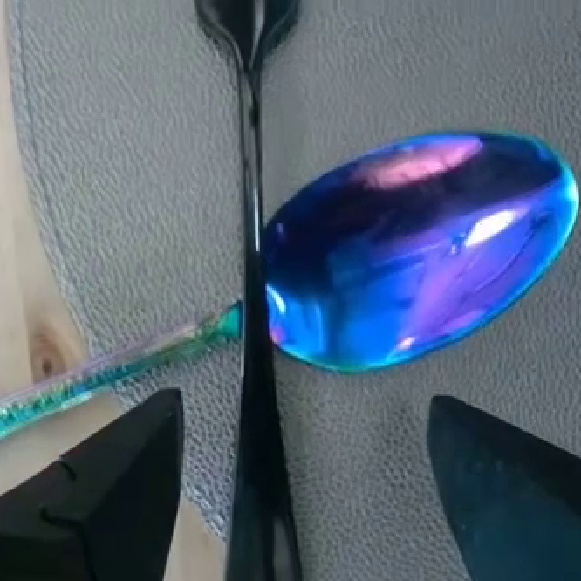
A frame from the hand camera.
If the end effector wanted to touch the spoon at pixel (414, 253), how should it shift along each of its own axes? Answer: right by 0.018 meters, then up by 0.031 meters, then forward by 0.005 meters
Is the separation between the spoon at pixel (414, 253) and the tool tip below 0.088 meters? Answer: yep
